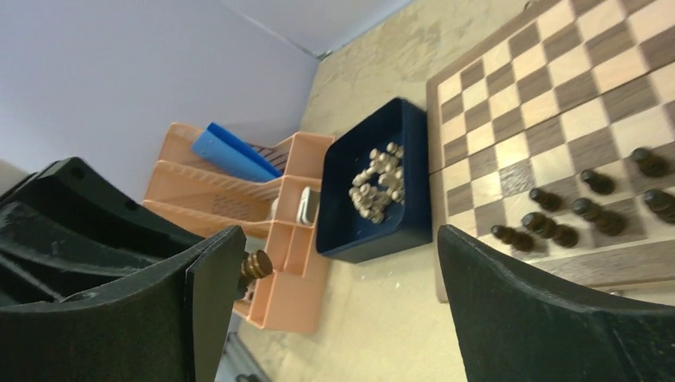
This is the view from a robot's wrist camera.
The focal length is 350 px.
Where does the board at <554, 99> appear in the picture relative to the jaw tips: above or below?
In the picture, the board at <554, 99> is above the jaw tips.
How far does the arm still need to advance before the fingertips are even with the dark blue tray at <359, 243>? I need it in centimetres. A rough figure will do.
14cm ahead.
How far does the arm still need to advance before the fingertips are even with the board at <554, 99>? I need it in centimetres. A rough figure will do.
17cm ahead.
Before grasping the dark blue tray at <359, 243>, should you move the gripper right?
yes
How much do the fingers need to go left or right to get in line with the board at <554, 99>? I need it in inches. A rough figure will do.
Something like 7in right.
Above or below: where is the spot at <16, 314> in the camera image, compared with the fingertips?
The spot at <16, 314> appears below the fingertips in the camera image.
